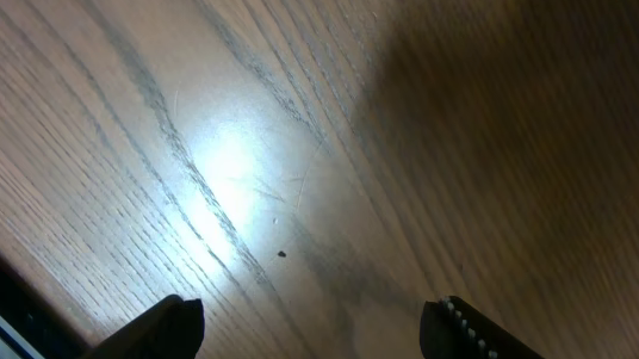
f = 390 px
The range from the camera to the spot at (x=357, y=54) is 0.17 metres.
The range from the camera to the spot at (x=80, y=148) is 0.20 metres.
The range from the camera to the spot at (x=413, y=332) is 0.22 metres.
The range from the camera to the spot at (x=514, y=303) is 0.20 metres.
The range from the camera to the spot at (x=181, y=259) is 0.21 metres.
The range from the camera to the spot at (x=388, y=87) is 0.18 metres.
